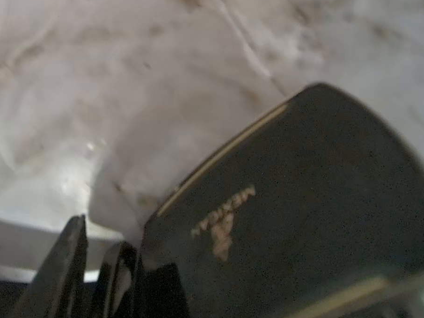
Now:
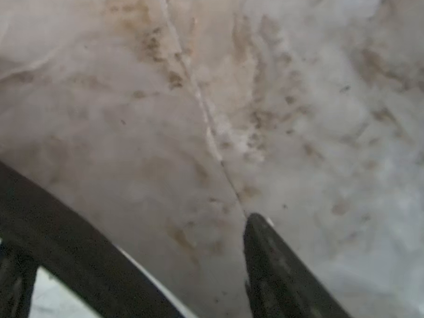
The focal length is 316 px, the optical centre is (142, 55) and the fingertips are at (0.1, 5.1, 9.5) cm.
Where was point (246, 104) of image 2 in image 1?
[283, 0]
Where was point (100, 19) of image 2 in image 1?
out of view
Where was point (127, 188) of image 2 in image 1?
[170, 136]
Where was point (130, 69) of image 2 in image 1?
[138, 5]
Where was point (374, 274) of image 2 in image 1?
out of view
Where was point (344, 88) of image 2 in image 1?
out of view
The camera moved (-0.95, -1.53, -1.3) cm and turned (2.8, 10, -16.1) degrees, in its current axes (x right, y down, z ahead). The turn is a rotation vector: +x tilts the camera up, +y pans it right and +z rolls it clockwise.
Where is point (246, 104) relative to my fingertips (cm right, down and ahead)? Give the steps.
In image 1: (283, 0)
Lens distortion: small, but non-square pixels can throw off triangulation
Depth by eye ≈ 10.2 cm
Right of the camera = (x − centre x) × depth ÷ focal length = (246 − 142) × 10.2 ÷ 316 = 3.4 cm
Down from the camera = (y − centre y) × depth ÷ focal length = (104 − 55) × 10.2 ÷ 316 = 1.6 cm
From the fingertips = (right, down, depth) − fingertips = (3.4, 1.6, 10.2) − (0.1, 5.1, 9.5) = (3.3, -3.5, 0.7) cm
Between the fingers? no
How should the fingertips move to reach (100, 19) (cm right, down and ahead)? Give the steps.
In image 1: out of view, so can't triangulate
Depth by eye ≈ 10.1 cm
Right of the camera = (x − centre x) × depth ÷ focal length = (100 − 142) × 10.1 ÷ 316 = -1.3 cm
Down from the camera = (y − centre y) × depth ÷ focal length = (19 − 55) × 10.1 ÷ 316 = -1.2 cm
From the fingertips = (right, down, depth) − fingertips = (-1.3, -1.2, 10.1) − (0.1, 5.1, 9.5) = (-1.4, -6.3, 0.6) cm
Between the fingers? no
